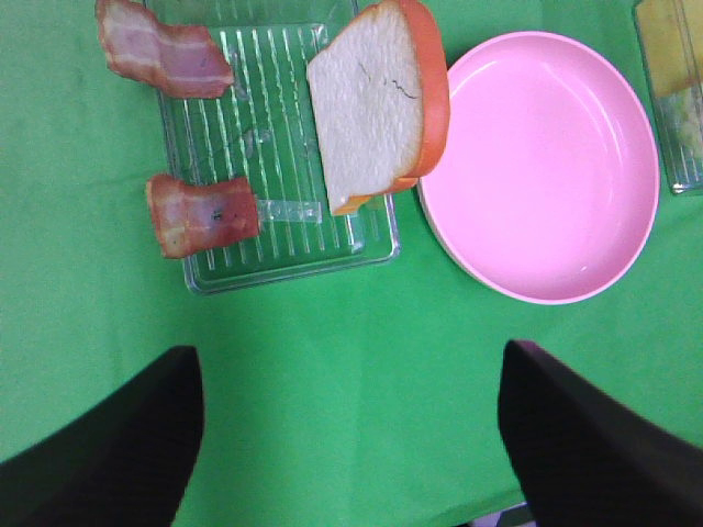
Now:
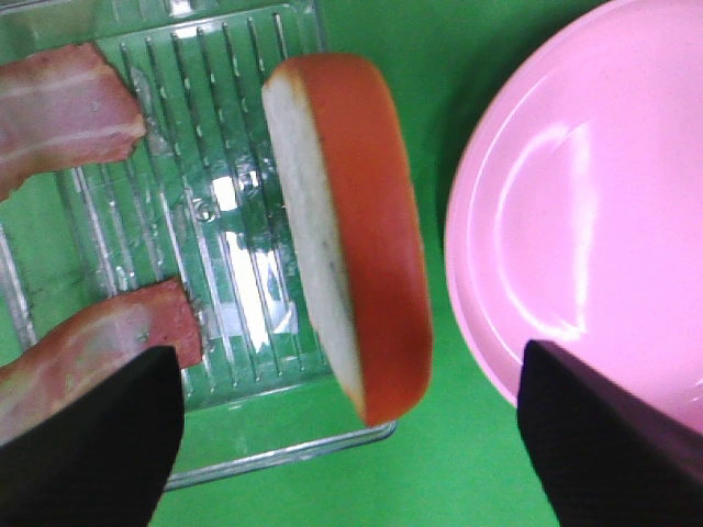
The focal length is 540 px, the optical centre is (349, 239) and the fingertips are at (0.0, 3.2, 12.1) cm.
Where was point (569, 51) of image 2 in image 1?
[480, 63]
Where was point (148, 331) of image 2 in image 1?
[222, 211]
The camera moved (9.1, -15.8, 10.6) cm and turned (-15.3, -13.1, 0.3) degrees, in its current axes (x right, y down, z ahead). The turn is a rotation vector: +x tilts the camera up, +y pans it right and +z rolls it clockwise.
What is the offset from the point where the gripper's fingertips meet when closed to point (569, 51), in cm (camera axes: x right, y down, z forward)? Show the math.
Match in image 1: (480, 63)
Lens distortion: small
With the camera's turn undone = (480, 63) rotated by (15.3, 13.1, -0.3) degrees = (652, -146)
Shift in y = -146 - 51 = -197 px
Pixels from centre = -146 - 239 = -385 px
Depth = (focal length * move down - pixels from centre * move ahead) / shift = (540 * (-15.8) - (-385) * 10.6) / (-197) = (-8532 - (-4081)) / (-197) = -4451 / (-197) = 22.6 cm
Right of the camera = (x - centre x) * depth / focal length = (569 - 349) * 22.6 / 540 = 9.2 cm
Down from the camera = (y - centre y) * depth / focal length = (51 - 239) * 22.6 / 540 = -7.9 cm
From the fingertips = (right, down, depth) - fingertips = (9.2, -7.9, 22.6) - (0.0, 3.2, 12.1) = (9.2, -11.1, 10.5) cm
Between the fingers? no
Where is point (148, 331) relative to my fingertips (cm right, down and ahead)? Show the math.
Match in image 1: (222, 211)
Lens distortion: small
With the camera's turn undone = (222, 211) rotated by (15.3, 13.1, -0.3) degrees = (345, 63)
Shift in y = 63 - 331 = -268 px
Pixels from centre = 63 - 239 = -176 px
Depth = (focal length * move down - pixels from centre * move ahead) / shift = (540 * (-15.8) - (-176) * 10.6) / (-268) = (-8532 - (-1865.6)) / (-268) = -6666.4 / (-268) = 24.9 cm
Right of the camera = (x - centre x) * depth / focal length = (148 - 349) * 24.9 / 540 = -9.3 cm
Down from the camera = (y - centre y) * depth / focal length = (331 - 239) * 24.9 / 540 = 4.2 cm
From the fingertips = (right, down, depth) - fingertips = (-9.3, 4.2, 24.9) - (0.0, 3.2, 12.1) = (-9.3, 1.0, 12.8) cm
Between the fingers? no
